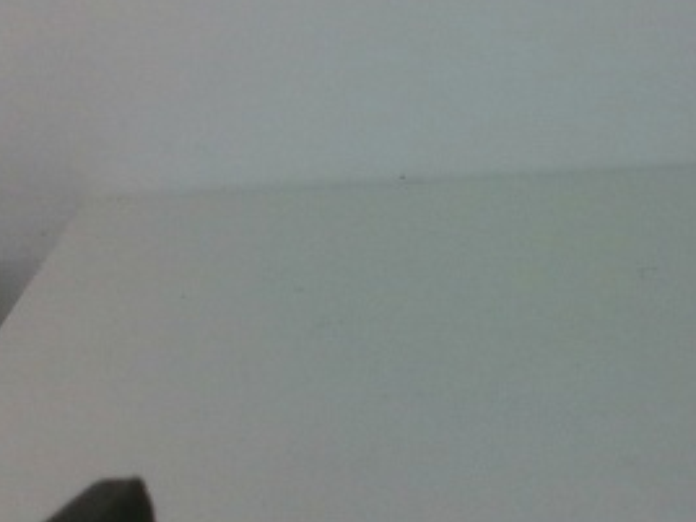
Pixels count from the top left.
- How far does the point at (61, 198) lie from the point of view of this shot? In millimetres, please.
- About 679 mm.
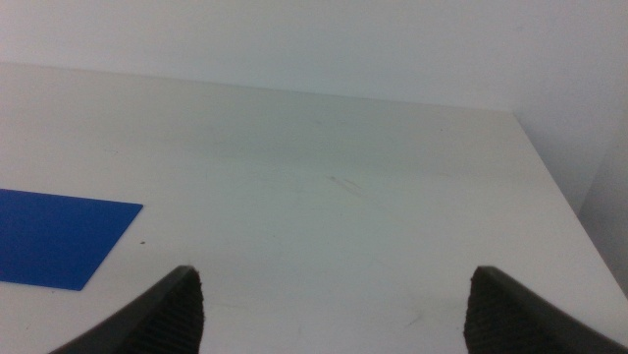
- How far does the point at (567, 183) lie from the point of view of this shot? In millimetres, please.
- About 677 mm.
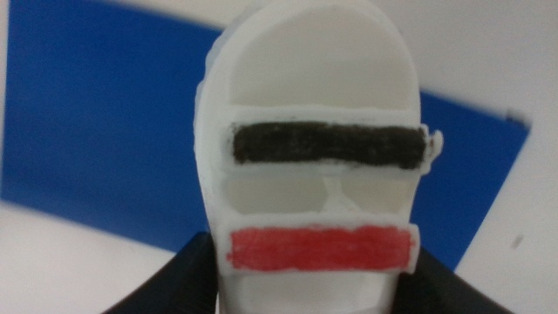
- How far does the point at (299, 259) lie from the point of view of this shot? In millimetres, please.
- About 83 mm.
